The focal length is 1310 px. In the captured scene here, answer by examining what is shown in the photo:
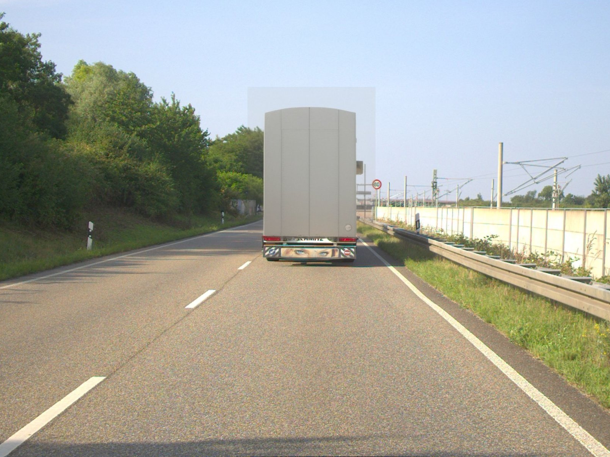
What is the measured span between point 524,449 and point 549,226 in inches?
2526

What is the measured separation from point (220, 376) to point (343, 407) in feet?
6.46

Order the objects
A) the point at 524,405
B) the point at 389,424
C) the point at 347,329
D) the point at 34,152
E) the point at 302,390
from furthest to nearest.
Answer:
the point at 34,152 > the point at 347,329 > the point at 302,390 > the point at 524,405 > the point at 389,424

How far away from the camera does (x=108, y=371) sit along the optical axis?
12145mm

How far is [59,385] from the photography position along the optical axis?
11215mm

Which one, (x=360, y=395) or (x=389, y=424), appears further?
(x=360, y=395)

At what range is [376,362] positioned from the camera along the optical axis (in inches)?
512

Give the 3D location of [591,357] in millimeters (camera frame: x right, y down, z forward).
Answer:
(2792, 1249, 12700)

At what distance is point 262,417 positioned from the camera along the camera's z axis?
9.53 metres

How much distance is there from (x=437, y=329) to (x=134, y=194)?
61.5m

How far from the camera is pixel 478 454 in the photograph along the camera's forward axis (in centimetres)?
828

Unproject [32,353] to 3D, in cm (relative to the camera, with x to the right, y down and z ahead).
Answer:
(-282, 128, 1355)

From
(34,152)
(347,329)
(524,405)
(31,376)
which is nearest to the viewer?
(524,405)

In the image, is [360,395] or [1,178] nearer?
[360,395]

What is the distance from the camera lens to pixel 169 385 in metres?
11.3

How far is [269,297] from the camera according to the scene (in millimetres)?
22073

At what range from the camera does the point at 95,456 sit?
8.16m

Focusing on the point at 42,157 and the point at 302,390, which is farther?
the point at 42,157

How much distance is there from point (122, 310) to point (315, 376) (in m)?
7.50

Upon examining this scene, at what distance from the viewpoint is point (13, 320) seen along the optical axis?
17111 millimetres

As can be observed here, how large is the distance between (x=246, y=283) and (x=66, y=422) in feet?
53.7

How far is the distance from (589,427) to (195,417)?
285cm

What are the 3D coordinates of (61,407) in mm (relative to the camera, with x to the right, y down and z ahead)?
(-1872, 1371, 10075)
